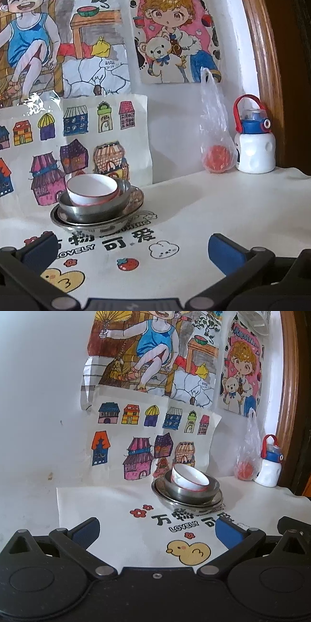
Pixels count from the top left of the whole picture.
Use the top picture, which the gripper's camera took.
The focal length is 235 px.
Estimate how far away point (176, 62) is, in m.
0.525
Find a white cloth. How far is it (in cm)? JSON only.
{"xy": [241, 211], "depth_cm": 36.4}
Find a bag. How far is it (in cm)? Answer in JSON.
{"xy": [216, 135], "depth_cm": 51.5}
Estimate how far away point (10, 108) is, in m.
0.415
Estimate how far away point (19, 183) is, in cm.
45.5
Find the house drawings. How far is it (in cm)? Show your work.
Position in the image: (67, 148)
Edge pixels: (60, 159), (87, 151)
Apparent size = √((87 - 60)² + (159 - 151)²) = 28 px
Actual size ≈ 6.1 cm
Depth = focal length × actual size / apparent size = 235 × 6.1 / 28 = 51.2 cm
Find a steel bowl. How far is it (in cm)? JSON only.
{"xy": [96, 208], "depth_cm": 34.7}
